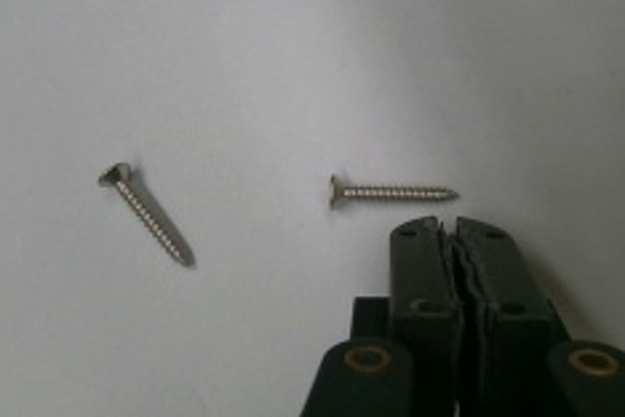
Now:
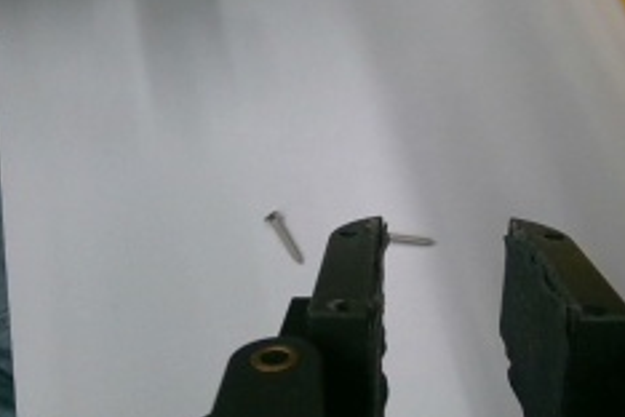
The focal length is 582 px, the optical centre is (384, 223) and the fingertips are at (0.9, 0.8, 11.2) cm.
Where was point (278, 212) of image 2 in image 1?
[125, 165]
